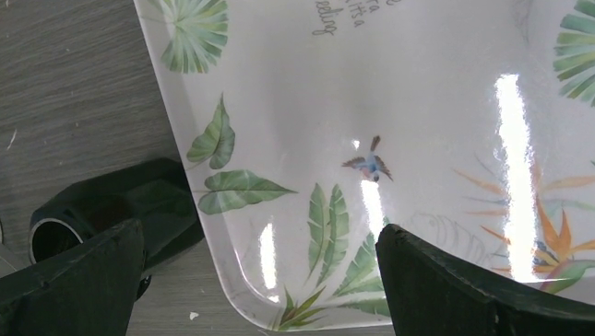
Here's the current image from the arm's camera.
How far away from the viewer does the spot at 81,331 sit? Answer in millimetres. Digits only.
94
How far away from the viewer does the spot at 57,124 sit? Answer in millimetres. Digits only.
342
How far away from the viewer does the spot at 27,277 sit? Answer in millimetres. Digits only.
85
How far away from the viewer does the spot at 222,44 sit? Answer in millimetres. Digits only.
283
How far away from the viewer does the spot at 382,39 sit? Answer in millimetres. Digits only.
255
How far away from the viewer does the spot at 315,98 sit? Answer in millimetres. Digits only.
273
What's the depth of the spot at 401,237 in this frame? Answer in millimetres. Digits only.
127
